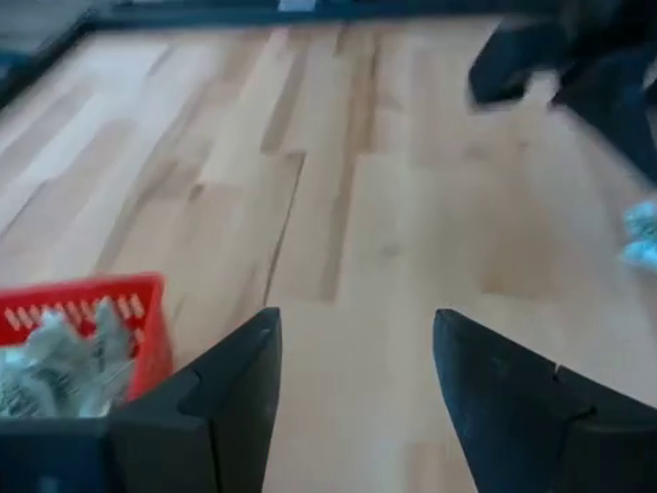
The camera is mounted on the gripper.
Q: what depth is the spot at pixel (288, 156) at
Options: 24.4 centimetres | 38.0 centimetres
A: 38.0 centimetres
Q: Which of these is closer to the viewer: the spot at pixel (407, 241) or the spot at pixel (344, 356)?
Options: the spot at pixel (344, 356) | the spot at pixel (407, 241)
A: the spot at pixel (344, 356)
Q: Would you say the spot at pixel (15, 66) sits under 40 centimetres away from the camera?
Options: No | Yes
A: No
Q: Tell me the distance from the camera to the spot at pixel (415, 322).
Options: 8.0 centimetres | 26.1 centimetres | 14.5 centimetres
A: 26.1 centimetres
Q: Give the 3D distance separating the spot at pixel (415, 322) and the spot at pixel (288, 156).
Options: 40.7 centimetres | 19.0 centimetres
A: 19.0 centimetres
Q: depth from camera for the spot at pixel (627, 141)
Options: 51.7 centimetres | 108.8 centimetres | 11.7 centimetres | 24.6 centimetres
A: 24.6 centimetres
Q: Roughly how far is the spot at pixel (15, 66) from the spot at pixel (627, 141) in the actual scene?
Options: 32.7 centimetres | 116.2 centimetres | 61.6 centimetres
A: 61.6 centimetres
Q: Let me know the depth of the spot at pixel (294, 114).
Options: 16.1 centimetres | 26.1 centimetres | 42.4 centimetres | 68.8 centimetres
A: 42.4 centimetres
